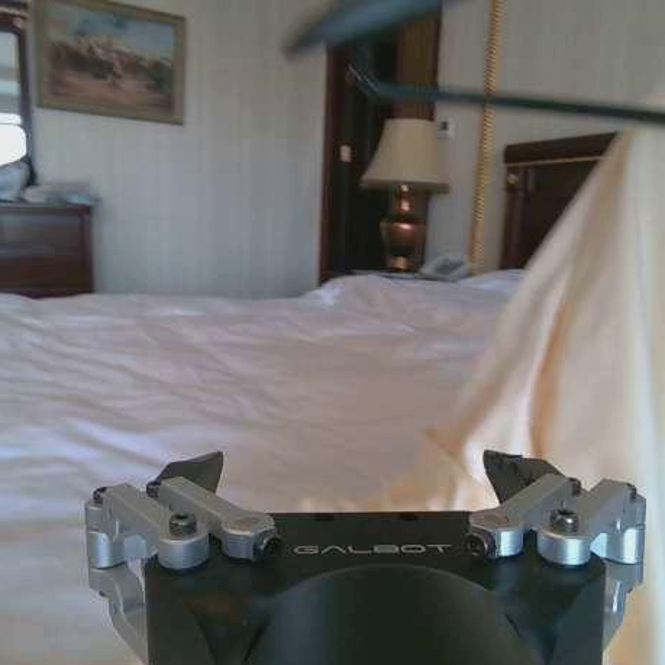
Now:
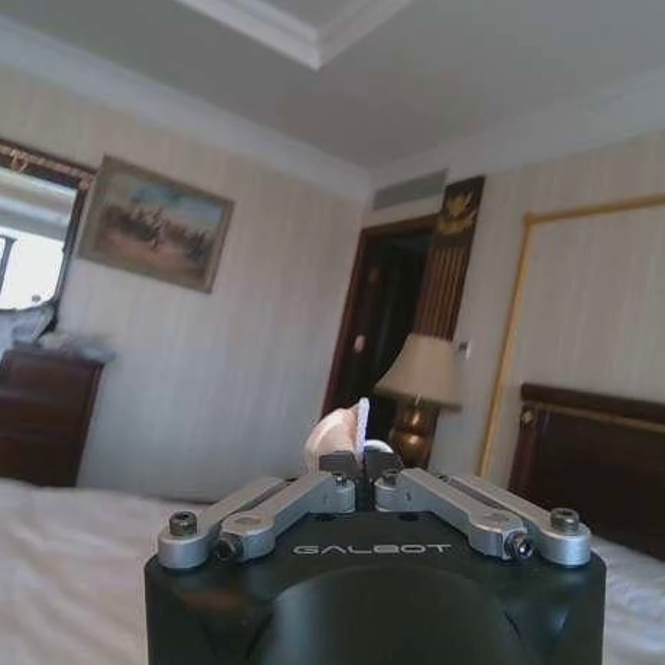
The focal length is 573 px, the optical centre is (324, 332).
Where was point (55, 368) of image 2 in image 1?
[45, 220]
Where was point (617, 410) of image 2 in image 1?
[599, 147]
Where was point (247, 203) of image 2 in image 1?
[199, 17]
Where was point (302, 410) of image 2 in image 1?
[300, 227]
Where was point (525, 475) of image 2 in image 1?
[516, 237]
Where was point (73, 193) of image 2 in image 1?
[12, 38]
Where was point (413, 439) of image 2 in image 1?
[406, 226]
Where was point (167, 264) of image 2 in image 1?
[131, 100]
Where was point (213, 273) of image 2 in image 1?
[181, 101]
